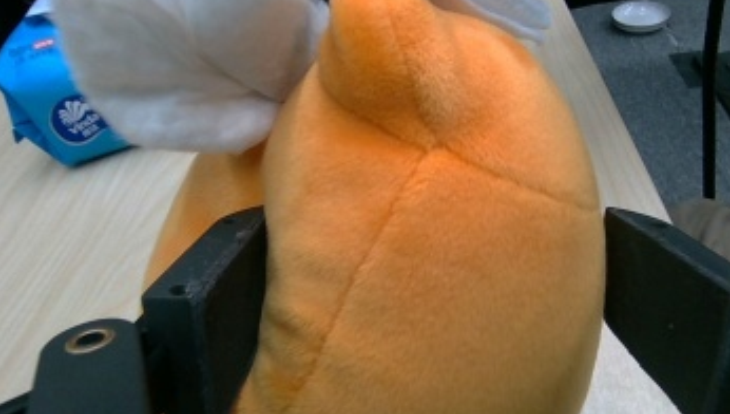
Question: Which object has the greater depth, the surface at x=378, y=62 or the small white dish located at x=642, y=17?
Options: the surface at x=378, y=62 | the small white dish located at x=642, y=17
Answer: the small white dish located at x=642, y=17

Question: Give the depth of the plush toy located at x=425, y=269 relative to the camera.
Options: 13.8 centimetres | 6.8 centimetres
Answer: 6.8 centimetres

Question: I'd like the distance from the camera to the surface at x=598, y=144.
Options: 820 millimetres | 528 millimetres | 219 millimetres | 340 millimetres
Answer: 219 millimetres

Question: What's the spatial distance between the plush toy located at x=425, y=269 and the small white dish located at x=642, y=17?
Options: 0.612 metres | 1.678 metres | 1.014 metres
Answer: 1.678 metres

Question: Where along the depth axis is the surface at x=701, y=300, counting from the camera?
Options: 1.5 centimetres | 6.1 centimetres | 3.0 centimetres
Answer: 6.1 centimetres

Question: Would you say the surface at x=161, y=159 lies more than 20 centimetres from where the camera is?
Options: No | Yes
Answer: Yes

